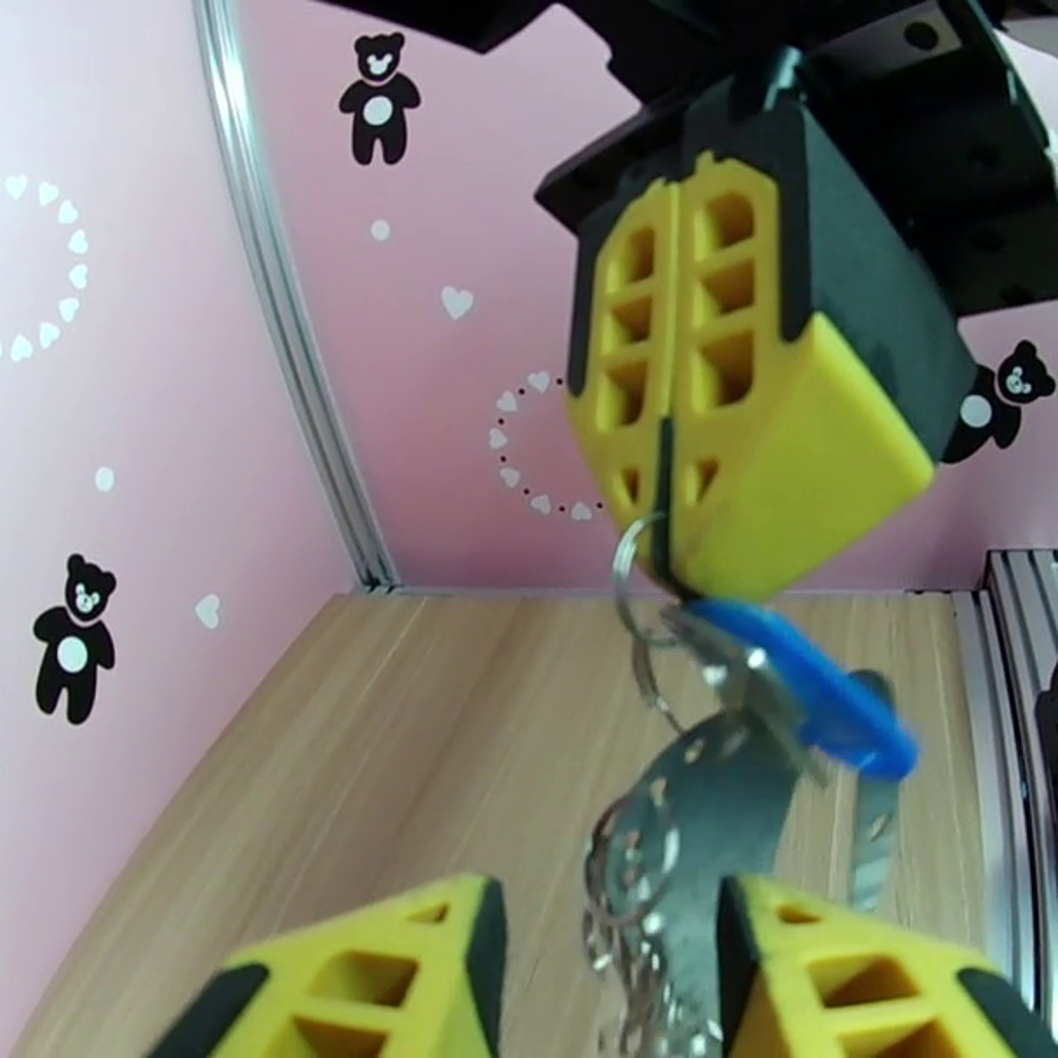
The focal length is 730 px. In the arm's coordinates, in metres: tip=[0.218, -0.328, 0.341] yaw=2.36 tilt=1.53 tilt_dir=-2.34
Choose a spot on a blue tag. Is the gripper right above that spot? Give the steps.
Blue tag: pixel (820, 684)
Where the gripper would land: (642, 945)
Gap right in the image ~ 0.031 m
Gap up in the image ~ 0.021 m
Image right, in the arm's axes = (cos(yaw), sin(yaw)) = (cos(2.36), sin(2.36)) = (-0.710, 0.704)
Image up, in the arm's axes = (-sin(yaw), cos(yaw)) = (-0.704, -0.710)
Move = gap right * image right + gap up * image up = 0.031 * (-0.710, 0.704) + 0.021 * (-0.704, -0.710) = (-0.037, 0.007) m
Target = tip + move = (0.218, -0.328) + (-0.037, 0.007) = (0.181, -0.321) m
Length of the move = sqrt((-0.037)**2 + 0.007**2) = 0.038 m
Lined up (within 0.02 m)? 0.038 >= 0.02, so no
